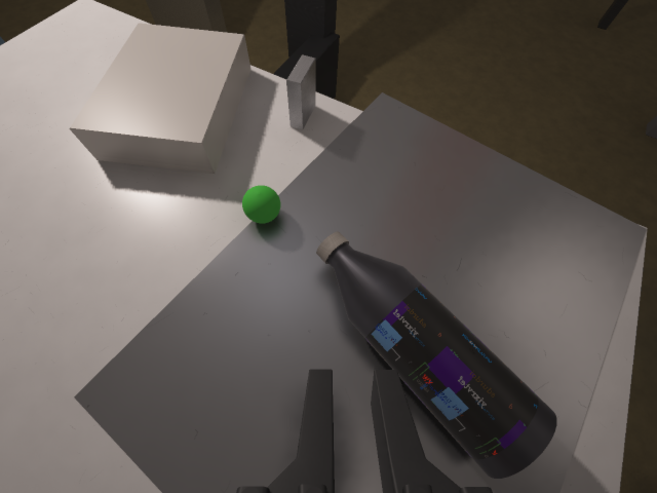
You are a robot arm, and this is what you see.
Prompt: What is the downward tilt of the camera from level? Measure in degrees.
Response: 64 deg

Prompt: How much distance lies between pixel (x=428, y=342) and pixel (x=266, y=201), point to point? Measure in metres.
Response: 0.197 metres

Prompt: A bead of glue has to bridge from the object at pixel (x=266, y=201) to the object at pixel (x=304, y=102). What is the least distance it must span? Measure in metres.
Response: 0.115 metres

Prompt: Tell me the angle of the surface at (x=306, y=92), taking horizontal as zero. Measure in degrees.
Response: 90 deg

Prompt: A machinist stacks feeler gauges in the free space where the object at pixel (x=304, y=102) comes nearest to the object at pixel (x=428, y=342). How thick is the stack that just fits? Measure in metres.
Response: 0.176 metres

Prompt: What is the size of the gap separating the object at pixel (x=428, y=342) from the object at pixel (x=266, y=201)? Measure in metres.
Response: 0.065 metres

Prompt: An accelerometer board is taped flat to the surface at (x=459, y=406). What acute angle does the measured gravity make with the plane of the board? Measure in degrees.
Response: 48 deg

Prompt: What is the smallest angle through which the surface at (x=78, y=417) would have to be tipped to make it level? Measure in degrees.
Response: 0 deg

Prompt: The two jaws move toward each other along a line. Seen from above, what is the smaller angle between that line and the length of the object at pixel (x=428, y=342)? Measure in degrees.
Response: 49 deg

